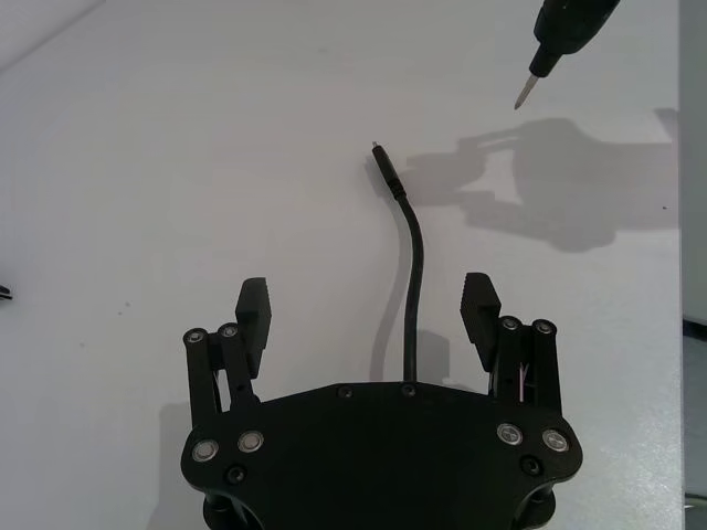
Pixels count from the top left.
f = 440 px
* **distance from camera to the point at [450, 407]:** 11 cm.
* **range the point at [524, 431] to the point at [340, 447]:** 4 cm.
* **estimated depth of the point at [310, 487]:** 9 cm.
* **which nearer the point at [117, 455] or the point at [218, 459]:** The point at [218, 459].
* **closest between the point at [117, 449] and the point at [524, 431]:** The point at [524, 431].
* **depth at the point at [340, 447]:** 10 cm.
